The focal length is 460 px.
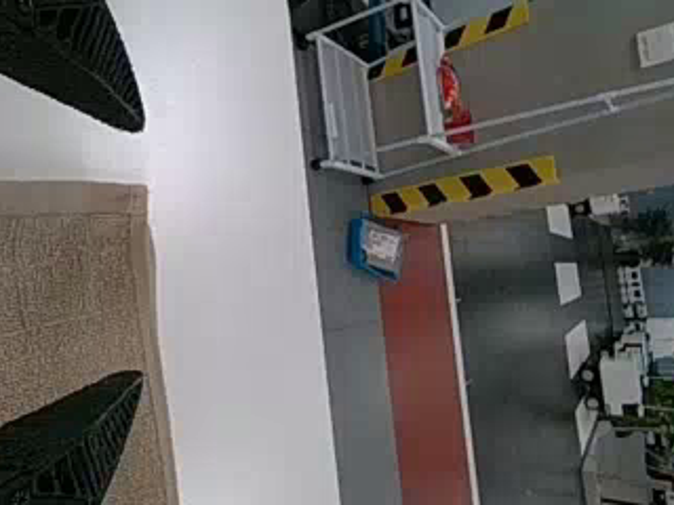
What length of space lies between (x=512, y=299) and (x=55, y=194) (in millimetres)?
4264

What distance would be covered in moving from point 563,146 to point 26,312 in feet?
5.909

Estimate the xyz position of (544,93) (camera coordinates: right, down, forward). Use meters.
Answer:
(0.777, -0.598, 1.718)

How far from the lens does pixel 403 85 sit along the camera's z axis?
2044 mm

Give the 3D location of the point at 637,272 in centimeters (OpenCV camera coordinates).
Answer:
(787.3, 52.6, 1207.3)

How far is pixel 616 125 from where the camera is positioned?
1576 millimetres

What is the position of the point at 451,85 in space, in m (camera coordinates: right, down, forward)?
(0.425, -0.623, 1.697)

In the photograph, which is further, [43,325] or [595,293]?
[595,293]

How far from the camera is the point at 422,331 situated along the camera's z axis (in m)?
2.482

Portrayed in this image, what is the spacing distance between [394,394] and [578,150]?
1298 mm

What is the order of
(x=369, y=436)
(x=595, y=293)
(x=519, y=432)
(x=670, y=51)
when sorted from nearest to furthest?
1. (x=670, y=51)
2. (x=369, y=436)
3. (x=519, y=432)
4. (x=595, y=293)

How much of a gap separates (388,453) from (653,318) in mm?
12661

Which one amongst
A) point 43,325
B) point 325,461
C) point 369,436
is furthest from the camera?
point 369,436

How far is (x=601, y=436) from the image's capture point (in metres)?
6.615

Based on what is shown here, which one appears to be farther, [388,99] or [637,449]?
[637,449]

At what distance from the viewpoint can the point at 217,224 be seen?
32.7cm

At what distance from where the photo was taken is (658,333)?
11.768m

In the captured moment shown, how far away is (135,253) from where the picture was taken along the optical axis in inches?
9.99

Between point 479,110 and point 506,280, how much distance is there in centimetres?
249.0

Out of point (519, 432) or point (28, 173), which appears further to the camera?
point (519, 432)

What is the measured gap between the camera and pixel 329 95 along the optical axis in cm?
185.2

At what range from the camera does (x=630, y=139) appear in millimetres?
1554

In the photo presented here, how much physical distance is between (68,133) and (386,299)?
6.614 feet
